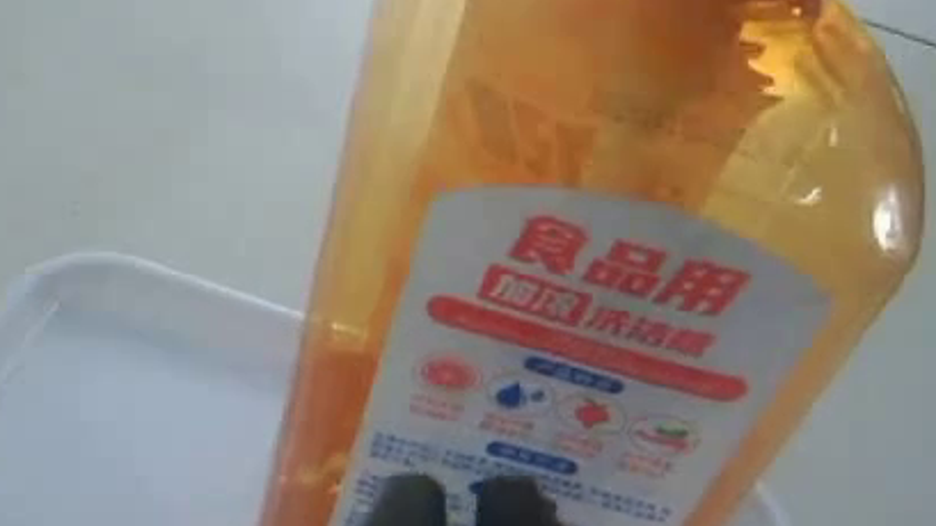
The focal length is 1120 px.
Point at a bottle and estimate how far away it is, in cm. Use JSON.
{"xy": [628, 204], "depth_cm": 15.3}
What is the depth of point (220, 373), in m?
0.354
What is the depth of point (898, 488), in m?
0.385
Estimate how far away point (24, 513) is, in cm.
31.0
